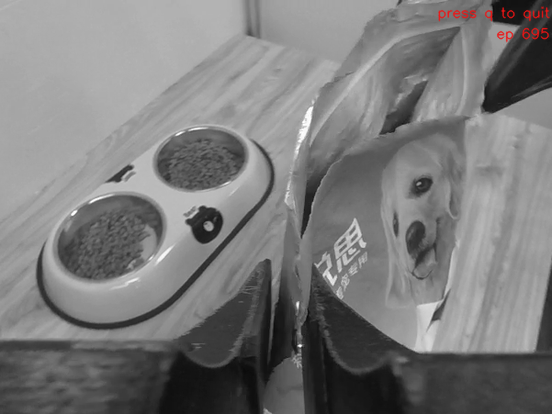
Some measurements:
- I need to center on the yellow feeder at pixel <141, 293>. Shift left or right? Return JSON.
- {"result": "left"}
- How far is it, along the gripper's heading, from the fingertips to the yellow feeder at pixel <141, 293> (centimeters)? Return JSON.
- {"result_cm": 15.1}
